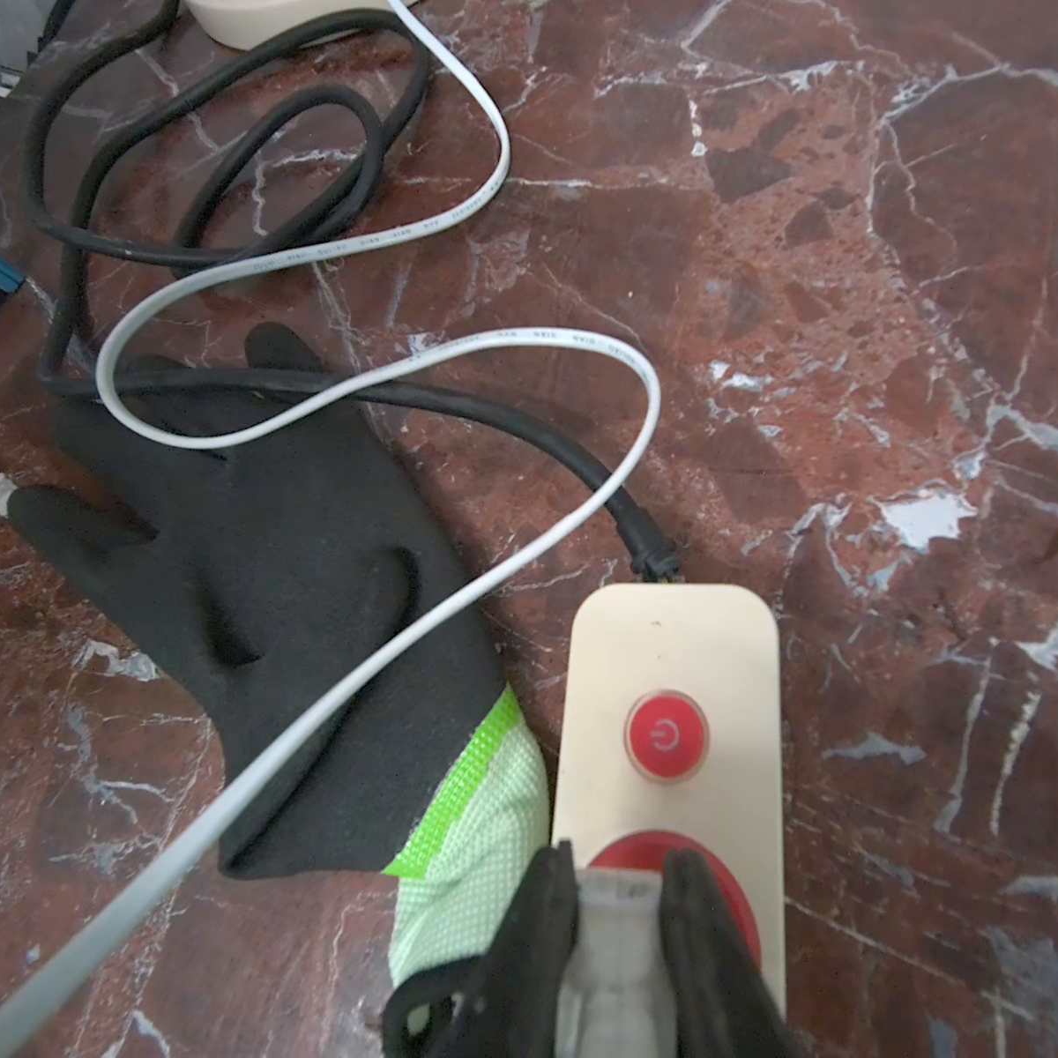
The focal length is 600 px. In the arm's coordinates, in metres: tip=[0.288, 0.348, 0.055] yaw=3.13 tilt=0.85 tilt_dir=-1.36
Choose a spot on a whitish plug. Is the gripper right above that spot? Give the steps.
Whitish plug: at (612, 954)
Going straight down, the gripper lands at: (617, 872)
Offset right in the picture ≈ 0.003 m
Offset up in the picture ≈ -0.007 m
Picture right, in the arm's axes = (cos(yaw), sin(yaw)) = (cos(3.13), sin(3.13)) = (-1.000, 0.012)
Picture up, in the arm's axes = (-sin(yaw), cos(yaw)) = (-0.012, -1.000)
Move = offset right × picture right + offset up × picture up = 0.003 × (-1.000, 0.012) + (-0.007) × (-0.012, -1.000) = (-0.003, 0.007) m
Target = tip + move = (0.288, 0.348) + (-0.003, 0.007) = (0.285, 0.355) m
Length of the move = √((-0.003)² + 0.007²) = 0.008 m
Lined up (within 0.02 m)? 0.008 < 0.02, so yes
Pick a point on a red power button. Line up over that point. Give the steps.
Red power button: at (666, 736)
Going straight down, the gripper lands at: (617, 872)
Offset right in the picture ≈ 0.004 m
Offset up in the picture ≈ 0.020 m
Picture right, in the arm's axes = (cos(yaw), sin(yaw)) = (cos(3.13), sin(3.13)) = (-1.000, 0.012)
Picture up, in the arm's axes = (-sin(yaw), cos(yaw)) = (-0.012, -1.000)
Move = offset right × picture right + offset up × picture up = 0.004 × (-1.000, 0.012) + 0.020 × (-0.012, -1.000) = (-0.004, -0.020) m
Target = tip + move = (0.288, 0.348) + (-0.004, -0.020) = (0.284, 0.328) m
Length of the move = √((-0.004)² + (-0.020)²) = 0.02040 m
Lined up already (within 0.02 m)? 0.02040 ≥ 0.02, so no
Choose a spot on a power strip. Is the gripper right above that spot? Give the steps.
Power strip: at (671, 642)
Going straight down, the gripper lands at: (617, 872)
Offset right in the picture ≈ 0.006 m
Offset up in the picture ≈ 0.039 m
Picture right, in the arm's axes = (cos(yaw), sin(yaw)) = (cos(3.13), sin(3.13)) = (-1.000, 0.012)
Picture up, in the arm's axes = (-sin(yaw), cos(yaw)) = (-0.012, -1.000)
Move = offset right × picture right + offset up × picture up = 0.006 × (-1.000, 0.012) + 0.039 × (-0.012, -1.000) = (-0.006, -0.039) m
Target = tip + move = (0.288, 0.348) + (-0.006, -0.039) = (0.282, 0.309) m
Length of the move = √((-0.006)² + (-0.039)²) = 0.039 m
Lined up (within 0.02 m)? 0.039 ≥ 0.02, so no
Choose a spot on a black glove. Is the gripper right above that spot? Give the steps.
Black glove: at (264, 549)
Going straight down, the gripper lands at: (617, 872)
Offset right in the picture ≈ -0.123 m
Offset up in the picture ≈ 0.073 m
Picture right, in the arm's axes = (cos(yaw), sin(yaw)) = (cos(3.13), sin(3.13)) = (-1.000, 0.012)
Picture up, in the arm's axes = (-sin(yaw), cos(yaw)) = (-0.012, -1.000)
Move = offset right × picture right + offset up × picture up = -0.123 × (-1.000, 0.012) + 0.073 × (-0.012, -1.000) = (0.122, -0.074) m
Target = tip + move = (0.288, 0.348) + (0.122, -0.074) = (0.410, 0.274) m
Length of the move = √(0.122² + (-0.074)²) = 0.143 m
Lined up (within 0.02 m)? 0.143 ≥ 0.02, so no
